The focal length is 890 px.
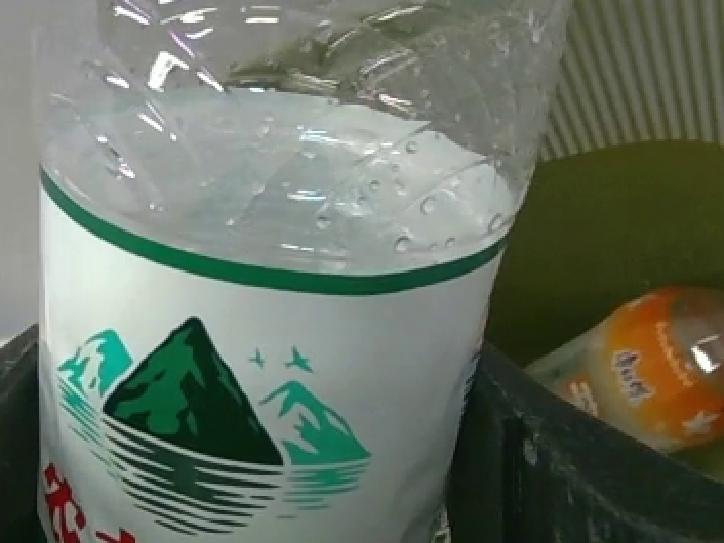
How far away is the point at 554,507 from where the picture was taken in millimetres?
84

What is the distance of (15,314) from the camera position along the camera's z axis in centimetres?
66.8

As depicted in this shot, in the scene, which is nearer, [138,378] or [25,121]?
[138,378]

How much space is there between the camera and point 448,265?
0.10 metres

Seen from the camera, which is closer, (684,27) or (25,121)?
(684,27)

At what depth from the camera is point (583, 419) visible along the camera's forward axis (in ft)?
0.34

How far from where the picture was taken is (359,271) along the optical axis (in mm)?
90

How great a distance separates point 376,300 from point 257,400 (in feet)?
0.05

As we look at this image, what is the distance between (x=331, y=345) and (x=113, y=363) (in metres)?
0.02

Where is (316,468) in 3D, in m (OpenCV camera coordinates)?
(-0.005, 0.021, 0.097)

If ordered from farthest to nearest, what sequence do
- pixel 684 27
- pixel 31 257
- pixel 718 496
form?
pixel 31 257
pixel 684 27
pixel 718 496

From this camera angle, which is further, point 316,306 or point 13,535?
point 13,535

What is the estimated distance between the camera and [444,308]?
0.10 m

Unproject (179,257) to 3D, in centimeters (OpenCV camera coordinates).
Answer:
(-1.8, -0.1, 8.6)

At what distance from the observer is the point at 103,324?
0.305 ft

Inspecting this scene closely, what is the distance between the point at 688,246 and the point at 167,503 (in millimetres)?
316

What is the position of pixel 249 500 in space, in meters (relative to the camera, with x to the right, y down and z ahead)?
(-0.012, 0.025, 0.097)

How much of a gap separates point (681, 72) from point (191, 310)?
250mm

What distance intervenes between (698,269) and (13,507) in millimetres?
322

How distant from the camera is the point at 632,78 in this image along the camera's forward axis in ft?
1.00

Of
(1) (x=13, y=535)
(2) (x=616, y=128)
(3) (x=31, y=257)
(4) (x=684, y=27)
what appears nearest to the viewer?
(1) (x=13, y=535)

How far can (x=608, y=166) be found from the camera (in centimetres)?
35.2

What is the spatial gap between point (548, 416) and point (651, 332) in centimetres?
28.3
